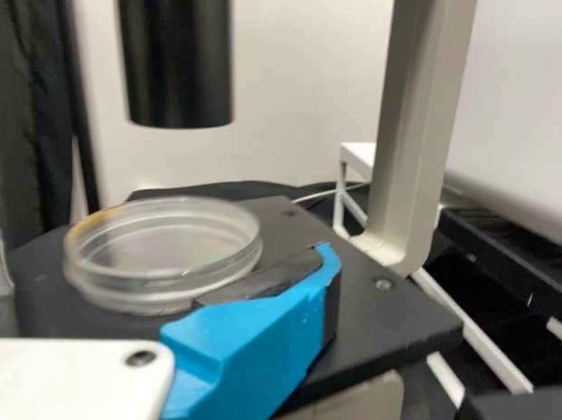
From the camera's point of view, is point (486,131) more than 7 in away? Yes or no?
yes

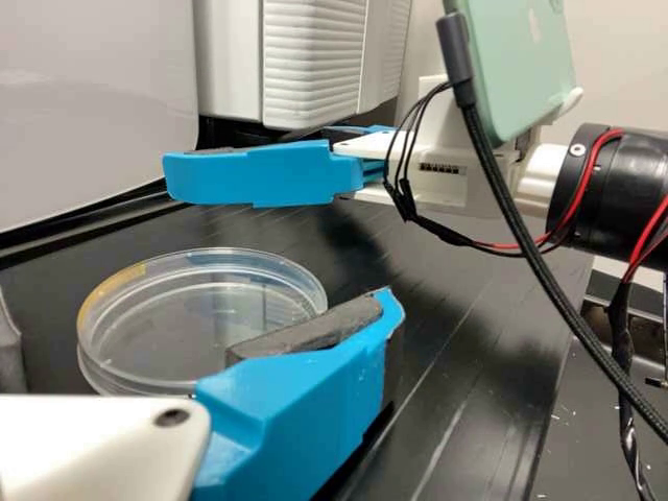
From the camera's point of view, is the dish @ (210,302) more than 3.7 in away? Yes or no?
yes

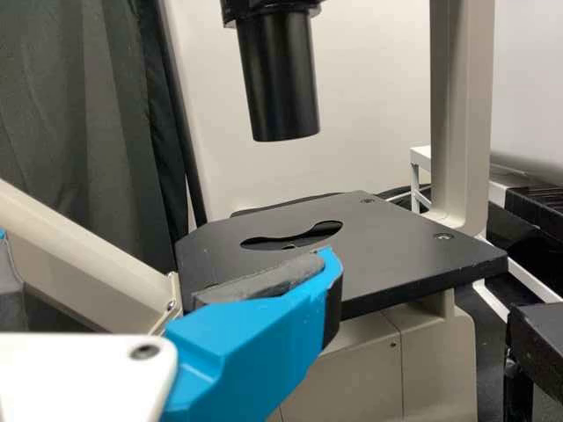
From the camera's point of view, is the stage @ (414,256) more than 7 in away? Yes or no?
yes

